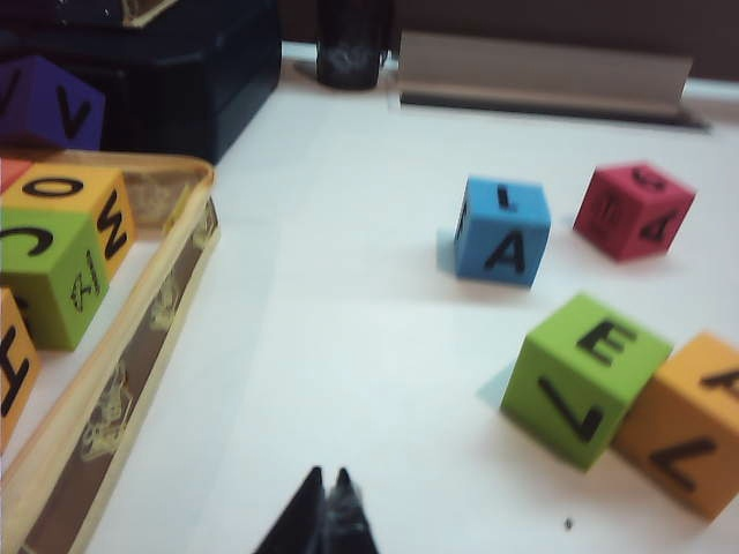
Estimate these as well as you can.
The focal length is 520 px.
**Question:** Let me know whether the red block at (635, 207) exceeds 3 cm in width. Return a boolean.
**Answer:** true

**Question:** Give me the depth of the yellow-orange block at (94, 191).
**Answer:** Maybe 29.7 cm.

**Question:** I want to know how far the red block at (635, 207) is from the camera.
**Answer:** Maybe 36.0 cm.

